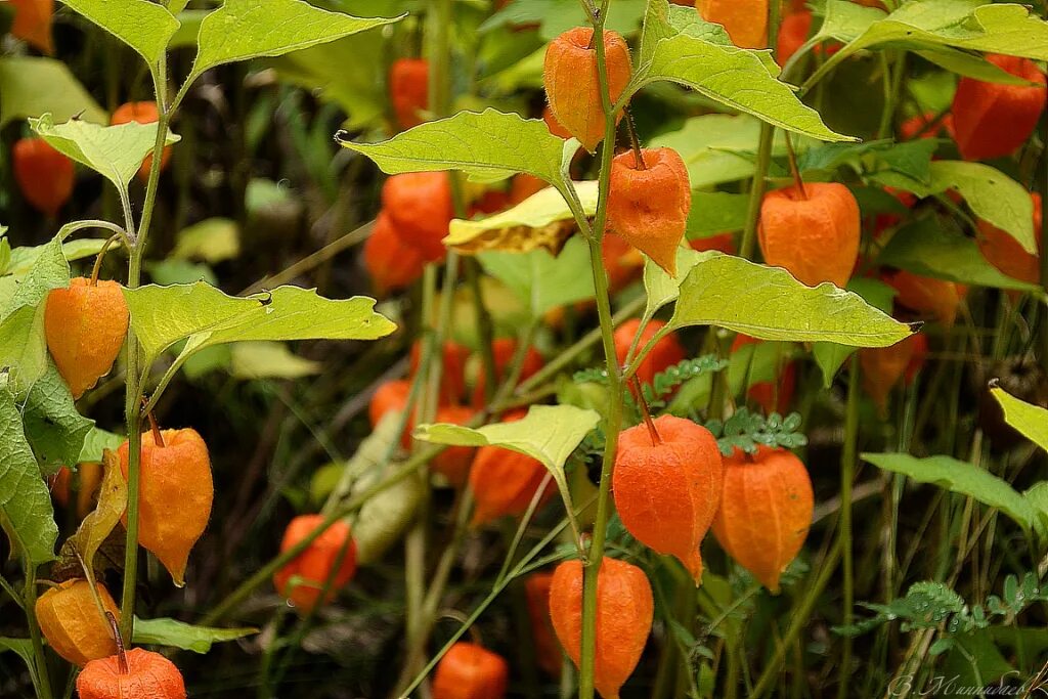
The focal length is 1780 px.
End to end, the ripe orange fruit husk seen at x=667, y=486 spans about 5 cm.
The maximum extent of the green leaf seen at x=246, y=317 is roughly 8 cm.
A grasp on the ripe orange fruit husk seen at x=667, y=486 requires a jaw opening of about 3 cm.
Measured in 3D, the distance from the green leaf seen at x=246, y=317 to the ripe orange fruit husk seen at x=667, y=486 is 14 cm.
